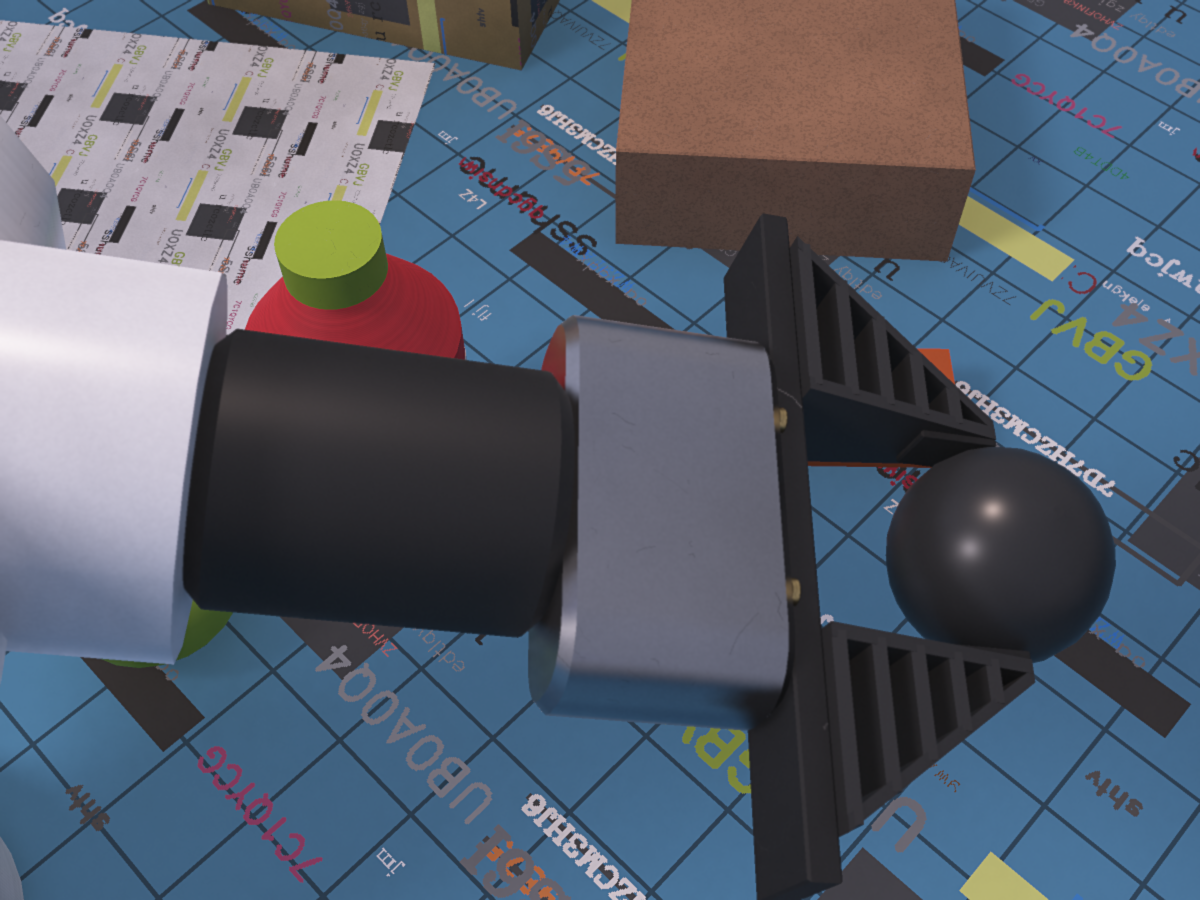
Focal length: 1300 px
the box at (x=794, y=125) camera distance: 51 cm.
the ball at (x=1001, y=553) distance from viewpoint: 23 cm.
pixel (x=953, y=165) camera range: 50 cm.
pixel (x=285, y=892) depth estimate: 40 cm.
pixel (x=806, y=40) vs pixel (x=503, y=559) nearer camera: Pixel (x=503, y=559).
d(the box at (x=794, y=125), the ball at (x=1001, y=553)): 32 cm.
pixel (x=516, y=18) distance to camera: 59 cm.
